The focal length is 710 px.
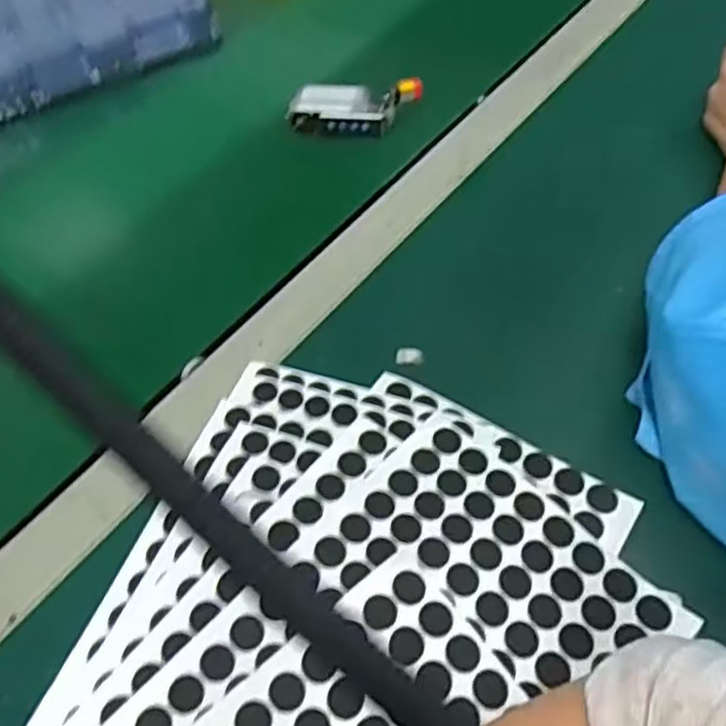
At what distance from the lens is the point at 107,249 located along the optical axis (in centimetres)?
91.1

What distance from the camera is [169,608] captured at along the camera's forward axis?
12.96 inches

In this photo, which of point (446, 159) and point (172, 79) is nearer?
point (446, 159)

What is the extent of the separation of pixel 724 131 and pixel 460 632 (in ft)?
1.222

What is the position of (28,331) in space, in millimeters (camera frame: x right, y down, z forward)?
(-422, -40, 882)

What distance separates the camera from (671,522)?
0.353 metres

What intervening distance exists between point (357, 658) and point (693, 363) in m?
0.188

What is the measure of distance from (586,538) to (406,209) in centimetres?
25.6

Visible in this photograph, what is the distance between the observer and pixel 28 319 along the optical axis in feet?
2.832

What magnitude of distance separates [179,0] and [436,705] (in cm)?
63.2

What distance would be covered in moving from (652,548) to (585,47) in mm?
435

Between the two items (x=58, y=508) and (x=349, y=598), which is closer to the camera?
(x=349, y=598)

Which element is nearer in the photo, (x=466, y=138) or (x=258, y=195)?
(x=466, y=138)

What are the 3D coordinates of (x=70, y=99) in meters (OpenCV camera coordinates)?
(-0.281, -0.253, 0.659)

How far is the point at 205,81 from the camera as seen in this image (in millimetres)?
794

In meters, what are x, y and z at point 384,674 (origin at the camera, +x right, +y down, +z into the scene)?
(0.009, 0.129, 0.306)

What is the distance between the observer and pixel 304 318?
0.454m

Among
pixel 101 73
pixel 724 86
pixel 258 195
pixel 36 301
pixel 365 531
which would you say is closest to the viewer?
pixel 365 531

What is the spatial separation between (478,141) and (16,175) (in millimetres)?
504

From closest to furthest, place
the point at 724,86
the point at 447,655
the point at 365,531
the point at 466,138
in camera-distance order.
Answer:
the point at 447,655 < the point at 365,531 < the point at 724,86 < the point at 466,138

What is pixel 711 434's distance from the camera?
0.308m

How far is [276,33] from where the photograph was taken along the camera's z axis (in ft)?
2.690

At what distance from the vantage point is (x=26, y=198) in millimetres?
767
